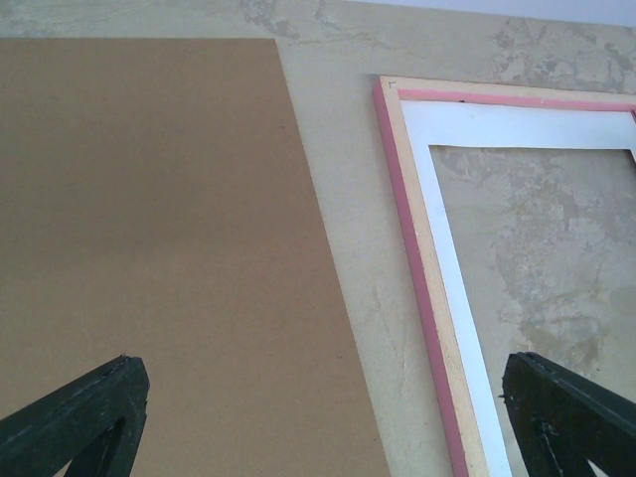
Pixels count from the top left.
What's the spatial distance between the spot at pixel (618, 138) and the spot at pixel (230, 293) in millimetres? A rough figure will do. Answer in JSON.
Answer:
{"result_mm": 467}
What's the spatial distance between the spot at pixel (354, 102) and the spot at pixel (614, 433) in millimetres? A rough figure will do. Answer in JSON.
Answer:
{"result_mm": 349}
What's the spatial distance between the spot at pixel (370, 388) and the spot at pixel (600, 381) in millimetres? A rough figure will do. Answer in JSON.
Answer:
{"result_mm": 206}
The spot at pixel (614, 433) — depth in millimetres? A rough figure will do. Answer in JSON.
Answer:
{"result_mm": 60}
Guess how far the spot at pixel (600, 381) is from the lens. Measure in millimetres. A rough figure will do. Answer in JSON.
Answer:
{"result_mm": 324}
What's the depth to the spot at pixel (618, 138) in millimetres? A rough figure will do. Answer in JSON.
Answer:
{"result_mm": 442}
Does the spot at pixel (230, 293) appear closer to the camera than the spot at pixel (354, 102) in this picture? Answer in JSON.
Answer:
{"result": true}
